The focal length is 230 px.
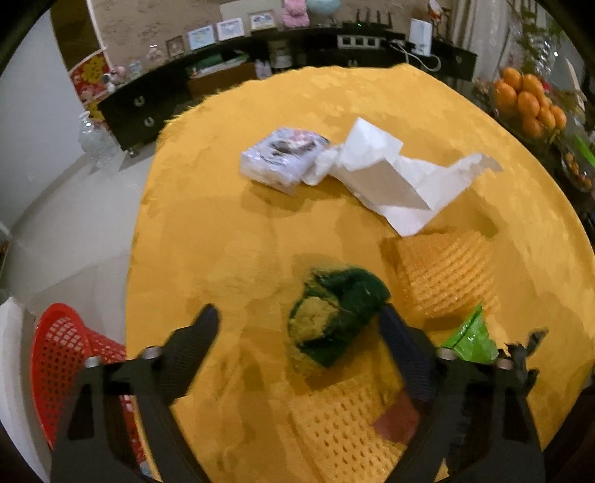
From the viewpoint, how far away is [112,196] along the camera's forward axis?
868 millimetres

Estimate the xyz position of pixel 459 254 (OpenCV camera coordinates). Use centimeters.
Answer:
(10.8, 0.5, 12.5)

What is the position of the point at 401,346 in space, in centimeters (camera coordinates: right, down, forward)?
(4.3, 4.1, 8.1)

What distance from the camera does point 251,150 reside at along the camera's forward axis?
17.7cm

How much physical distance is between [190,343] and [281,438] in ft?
0.261

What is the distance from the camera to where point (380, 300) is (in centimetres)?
11.1

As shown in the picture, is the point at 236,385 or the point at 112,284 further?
the point at 112,284

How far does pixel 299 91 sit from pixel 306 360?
0.367 metres

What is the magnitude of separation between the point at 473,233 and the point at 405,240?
0.194 feet

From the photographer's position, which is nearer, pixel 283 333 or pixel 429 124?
pixel 283 333

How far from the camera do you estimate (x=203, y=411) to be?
10.5cm

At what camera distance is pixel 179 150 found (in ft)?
0.818

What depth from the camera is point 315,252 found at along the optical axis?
6.14 inches

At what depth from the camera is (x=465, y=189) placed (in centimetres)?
17.2

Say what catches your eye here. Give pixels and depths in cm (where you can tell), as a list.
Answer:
- small printed pack (283, 156): 17.2 cm
- green wrapper (470, 340): 9.3 cm
- red mesh bin (60, 372)
- yellow foam net (446, 275)
- yellow tablecloth (231, 230): 17.2 cm

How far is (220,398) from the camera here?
11.0 cm

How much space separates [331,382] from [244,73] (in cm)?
128.1

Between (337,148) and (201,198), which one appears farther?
(201,198)
